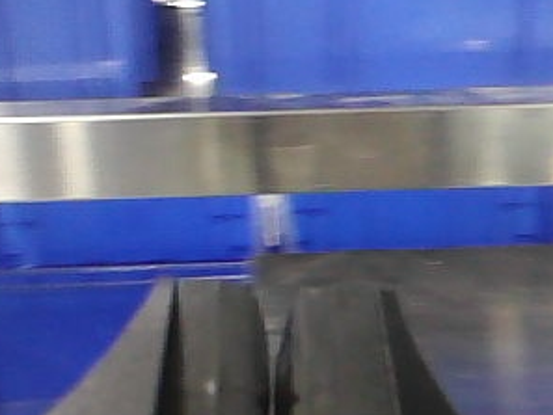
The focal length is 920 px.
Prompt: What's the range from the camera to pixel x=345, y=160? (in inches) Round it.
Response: 24 in

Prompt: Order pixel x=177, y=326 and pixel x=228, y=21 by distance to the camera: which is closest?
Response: pixel x=177, y=326

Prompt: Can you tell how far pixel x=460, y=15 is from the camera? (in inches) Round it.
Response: 25 in

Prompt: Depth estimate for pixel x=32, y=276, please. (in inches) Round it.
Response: 43 in

